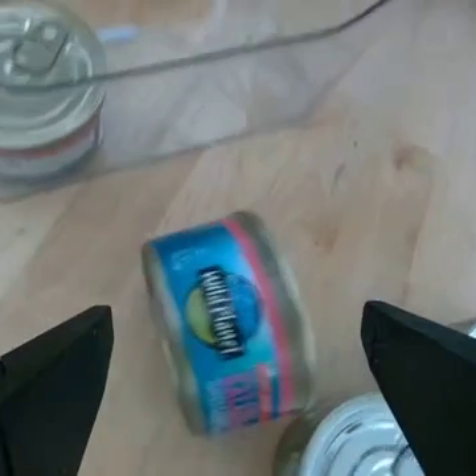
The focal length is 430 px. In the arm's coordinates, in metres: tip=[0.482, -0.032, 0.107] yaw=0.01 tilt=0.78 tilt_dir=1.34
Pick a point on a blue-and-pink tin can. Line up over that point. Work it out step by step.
Blue-and-pink tin can: at (233, 336)
Where the gripper would land: (208, 336)
Gap right in the picture ≈ 0.008 m
Gap up in the picture ≈ 0.001 m
Picture right, in the arm's axes = (cos(yaw), sin(yaw)) = (cos(0.01), sin(0.01)) = (1.000, 0.010)
Picture up, in the arm's axes = (-sin(yaw), cos(yaw)) = (-0.010, 1.000)
Move = gap right × picture right + gap up × picture up = 0.008 × (1.000, 0.010) + 0.001 × (-0.010, 1.000) = (0.008, 0.001) m
Target = tip + move = (0.482, -0.032) + (0.008, 0.001) = (0.490, -0.031) m
Distance to move = √(0.008² + 0.001²) = 0.008 m
Lined up before the move (within 0.02 m)? 0.008 < 0.02, so yes
